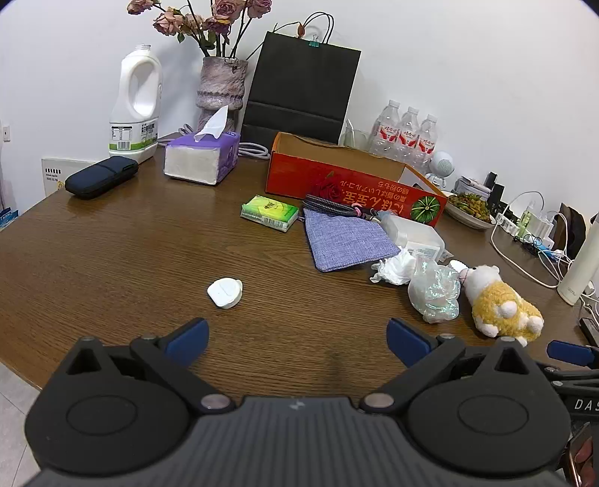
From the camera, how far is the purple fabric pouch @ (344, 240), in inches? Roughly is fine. About 13 in
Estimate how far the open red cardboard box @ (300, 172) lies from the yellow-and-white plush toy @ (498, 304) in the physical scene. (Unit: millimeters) About 343 mm
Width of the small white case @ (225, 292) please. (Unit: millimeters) About 31 mm
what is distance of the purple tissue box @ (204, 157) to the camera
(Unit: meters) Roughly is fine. About 0.42 m
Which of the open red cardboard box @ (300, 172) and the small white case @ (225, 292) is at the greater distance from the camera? The open red cardboard box
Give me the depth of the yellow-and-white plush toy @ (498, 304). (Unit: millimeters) About 243 mm
